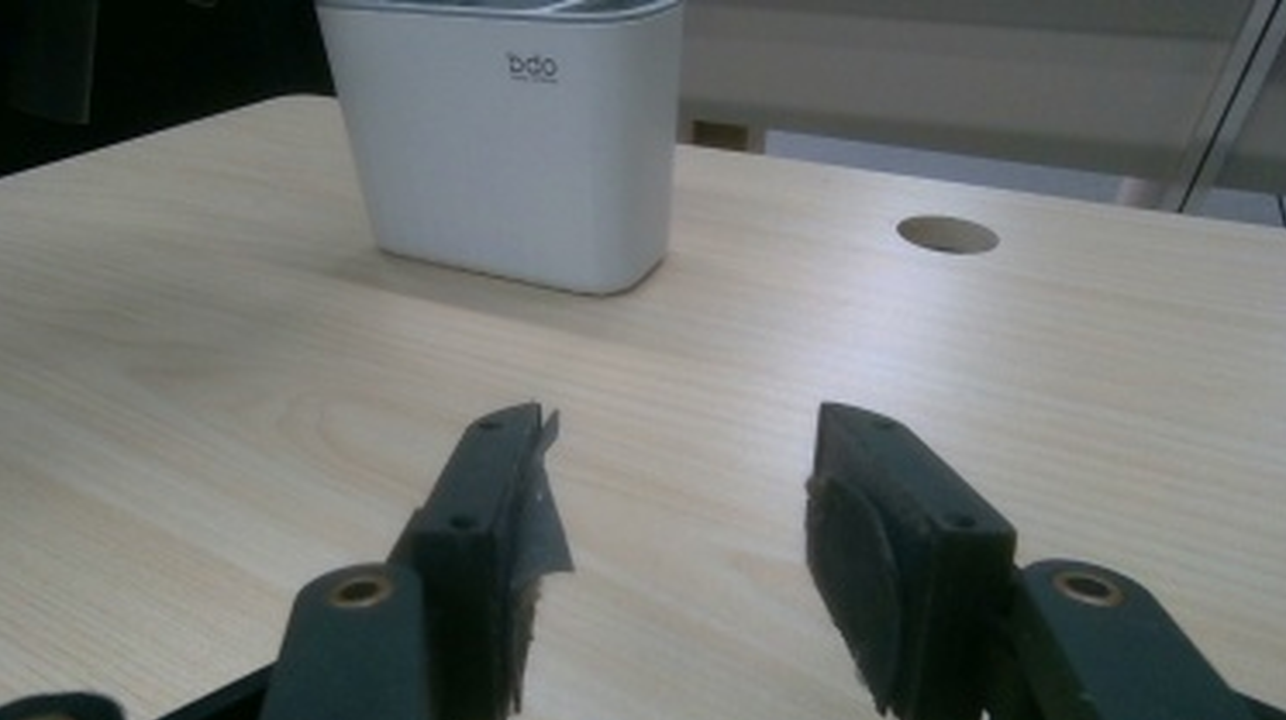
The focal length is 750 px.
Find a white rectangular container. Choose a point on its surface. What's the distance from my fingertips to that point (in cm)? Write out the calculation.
Where the fingertips would meet: at (671, 456), depth ≈ 11.2 cm
White rectangular container: at (508, 98), depth ≈ 28.6 cm
Forward = object depth − fingertip depth = 28.6 − 11.2 = 17.4 cm
Right of the fingertips ≈ -4.9 cm
Down from the fingertips ≈ -12.7 cm
Straight-line distance = √(forward² + right² + down²) = √(17.4² + (-4.9)² + (-12.7)²) = 22.1 cm
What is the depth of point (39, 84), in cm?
27.1
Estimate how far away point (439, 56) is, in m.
0.289
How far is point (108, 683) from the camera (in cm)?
17.8
